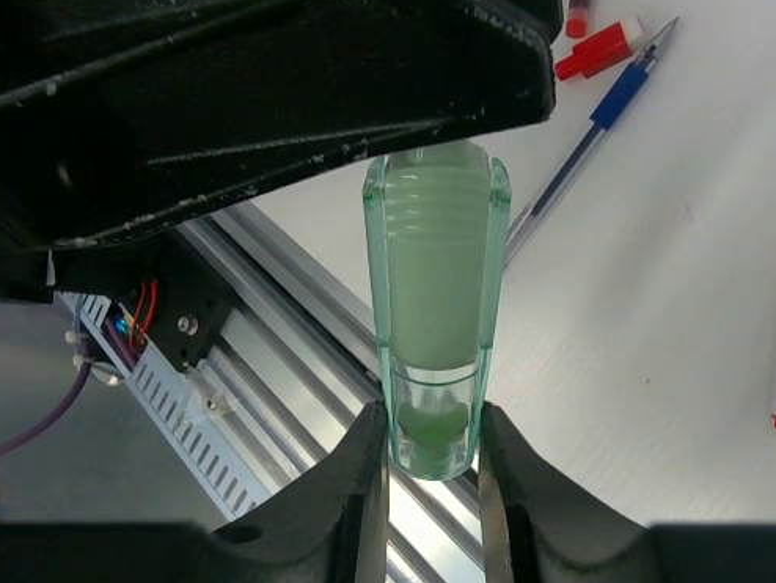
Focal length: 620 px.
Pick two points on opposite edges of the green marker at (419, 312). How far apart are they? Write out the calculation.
True span ≈ 2.6 cm
Endpoints: (373, 317), (497, 306)
Span in pixels = sqrt((497 - 373)^2 + (317 - 306)^2) = 124 px
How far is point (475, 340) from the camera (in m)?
0.131
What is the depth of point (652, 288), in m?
0.269
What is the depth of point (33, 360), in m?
0.518
